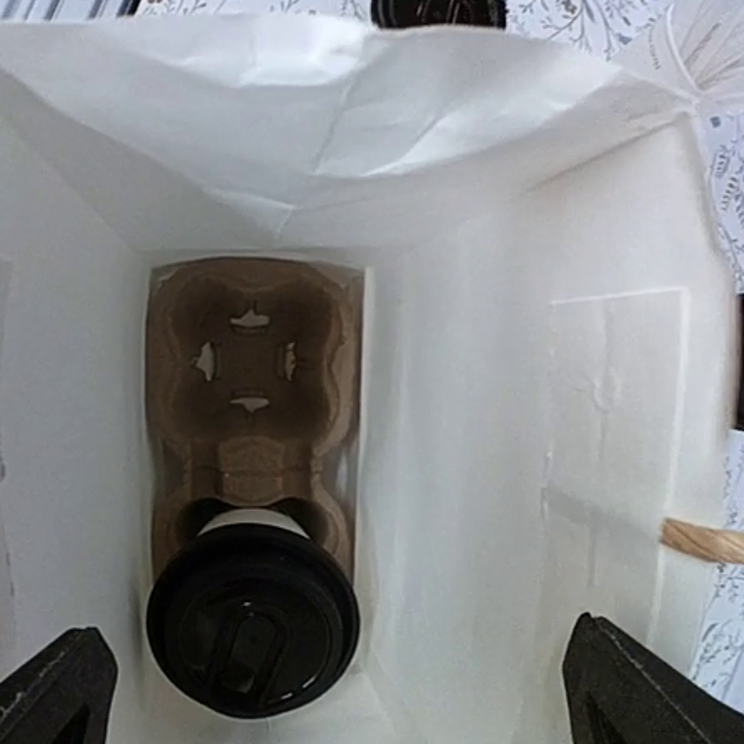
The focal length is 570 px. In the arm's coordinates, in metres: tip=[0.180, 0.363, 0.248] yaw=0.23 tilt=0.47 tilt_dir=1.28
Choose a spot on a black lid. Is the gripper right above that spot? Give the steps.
Black lid: at (405, 0)
Going straight down, the gripper lands at: (232, 450)
Error right in the image ≈ 0.108 m
Error up in the image ≈ 0.286 m
Image right, in the arm's axes = (cos(yaw), sin(yaw)) = (cos(0.23), sin(0.23)) = (0.974, 0.228)
Image up, in the arm's axes = (-sin(yaw), cos(yaw)) = (-0.228, 0.974)
Move = error right × image right + error up × image up = 0.108 × (0.974, 0.228) + 0.286 × (-0.228, 0.974) = (0.040, 0.303) m
Goal = tip + move = (0.180, 0.363) + (0.040, 0.303) = (0.220, 0.666) m
Length of the move = √(0.040² + 0.303²) = 0.306 m
Lined up (within 0.02 m)? 0.306 ≥ 0.02, so no
